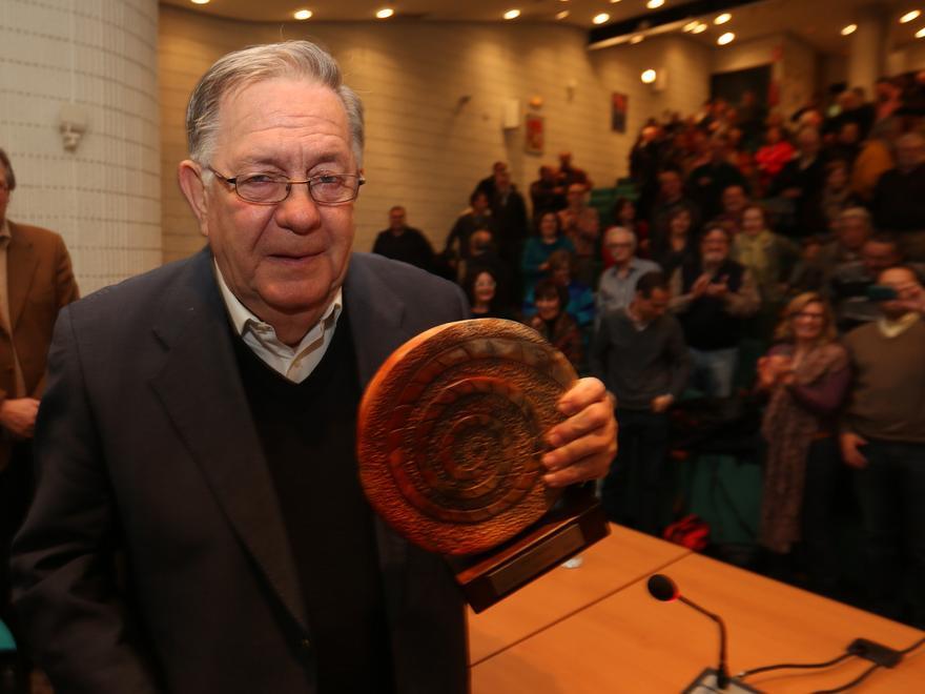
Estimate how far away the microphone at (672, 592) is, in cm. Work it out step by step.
Opposite edges: (653, 574), (730, 680)
True span parallel to the image plane ~ 23.5 cm
Apparent span = sqrt((730 - 653)**2 + (680 - 574)**2) = 131 px
Focal length ~ 740 px
Distance = focal length * true span / apparent span = 740 * 23.5 / 131 = 132.7 cm
